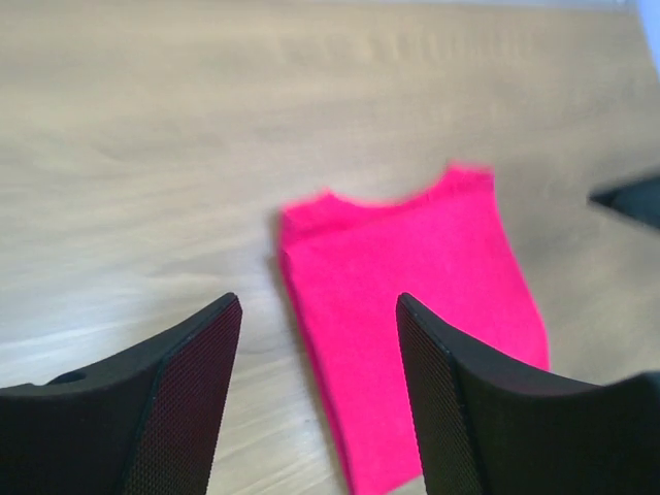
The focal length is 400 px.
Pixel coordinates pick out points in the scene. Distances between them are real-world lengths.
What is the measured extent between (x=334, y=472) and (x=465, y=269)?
220mm

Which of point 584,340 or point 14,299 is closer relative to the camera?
point 14,299

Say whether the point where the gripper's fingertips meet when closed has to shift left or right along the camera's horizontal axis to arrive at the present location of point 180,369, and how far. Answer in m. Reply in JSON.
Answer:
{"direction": "left", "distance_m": 0.029}

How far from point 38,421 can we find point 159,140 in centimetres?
31.2

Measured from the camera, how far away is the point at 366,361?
33.7 cm

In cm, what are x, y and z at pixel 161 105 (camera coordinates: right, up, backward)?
(-14.0, 12.1, -32.8)

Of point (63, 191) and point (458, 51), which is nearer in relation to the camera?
point (63, 191)

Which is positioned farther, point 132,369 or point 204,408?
point 204,408

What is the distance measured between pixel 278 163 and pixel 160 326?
0.166 meters

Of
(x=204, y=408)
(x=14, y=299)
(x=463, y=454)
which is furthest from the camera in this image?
(x=14, y=299)

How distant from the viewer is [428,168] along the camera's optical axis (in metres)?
0.417

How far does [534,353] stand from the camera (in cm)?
41.9

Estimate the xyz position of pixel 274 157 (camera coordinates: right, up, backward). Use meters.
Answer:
(-0.051, 0.085, -0.357)

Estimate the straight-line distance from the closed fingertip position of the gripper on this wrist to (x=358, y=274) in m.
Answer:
0.209

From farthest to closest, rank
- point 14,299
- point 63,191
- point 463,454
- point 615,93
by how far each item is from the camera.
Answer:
point 615,93, point 63,191, point 14,299, point 463,454

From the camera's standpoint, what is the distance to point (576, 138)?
0.518m

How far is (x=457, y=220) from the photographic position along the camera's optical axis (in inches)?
16.02

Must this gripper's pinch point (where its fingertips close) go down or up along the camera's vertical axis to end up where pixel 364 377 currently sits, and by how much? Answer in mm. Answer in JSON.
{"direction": "down", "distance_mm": 86}

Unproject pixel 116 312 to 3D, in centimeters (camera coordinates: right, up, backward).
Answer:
(-15.6, -4.3, -28.8)

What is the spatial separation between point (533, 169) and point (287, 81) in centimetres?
30.5

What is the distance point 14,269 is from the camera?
27.1 cm

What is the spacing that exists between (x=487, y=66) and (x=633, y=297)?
34.0 centimetres

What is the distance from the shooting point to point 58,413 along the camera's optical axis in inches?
2.06

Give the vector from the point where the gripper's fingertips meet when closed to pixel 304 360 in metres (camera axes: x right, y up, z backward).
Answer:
(-0.017, -0.072, -0.183)

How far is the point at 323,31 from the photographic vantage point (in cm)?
40.1

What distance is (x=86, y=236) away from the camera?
29.0cm

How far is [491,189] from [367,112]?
0.159 m
